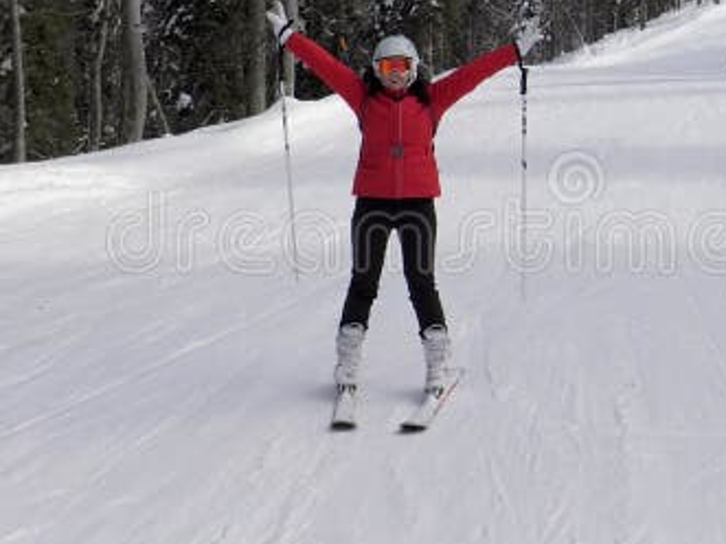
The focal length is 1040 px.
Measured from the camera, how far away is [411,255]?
542cm

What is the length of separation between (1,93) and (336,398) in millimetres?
26749

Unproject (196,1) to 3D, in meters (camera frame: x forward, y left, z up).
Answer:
(32.99, 5.23, 8.58)

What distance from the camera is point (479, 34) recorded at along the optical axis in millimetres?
56654

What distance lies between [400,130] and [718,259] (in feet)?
14.6

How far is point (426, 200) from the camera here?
5.41 m

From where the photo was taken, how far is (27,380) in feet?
20.3

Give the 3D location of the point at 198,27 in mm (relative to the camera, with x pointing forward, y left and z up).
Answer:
(33567, 5246, 7878)

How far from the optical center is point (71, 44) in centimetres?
3624

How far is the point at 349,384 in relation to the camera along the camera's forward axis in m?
5.35

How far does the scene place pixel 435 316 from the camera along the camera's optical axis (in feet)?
18.0

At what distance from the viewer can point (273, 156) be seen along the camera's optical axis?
16333 mm

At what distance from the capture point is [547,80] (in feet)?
89.3

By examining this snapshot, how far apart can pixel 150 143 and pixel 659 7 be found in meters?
55.4

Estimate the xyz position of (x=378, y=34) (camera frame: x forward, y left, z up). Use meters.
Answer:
(32.75, -0.51, 7.56)

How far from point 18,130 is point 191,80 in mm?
12797
